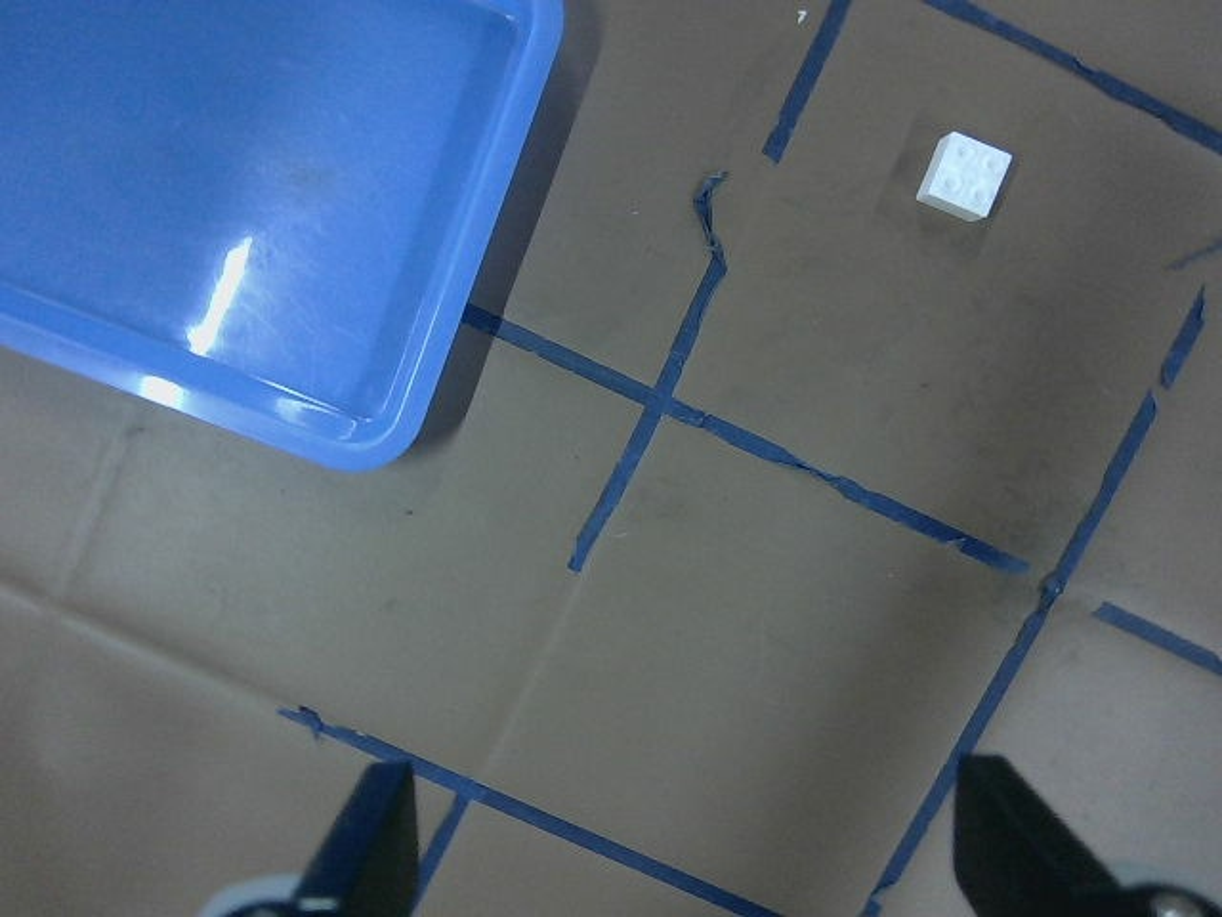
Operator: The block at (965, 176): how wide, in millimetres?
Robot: 35 mm
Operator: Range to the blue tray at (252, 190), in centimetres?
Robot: 44.9 cm
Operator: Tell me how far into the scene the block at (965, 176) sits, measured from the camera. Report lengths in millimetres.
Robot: 431 mm
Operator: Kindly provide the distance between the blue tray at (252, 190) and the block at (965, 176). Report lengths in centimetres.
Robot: 35.6 cm
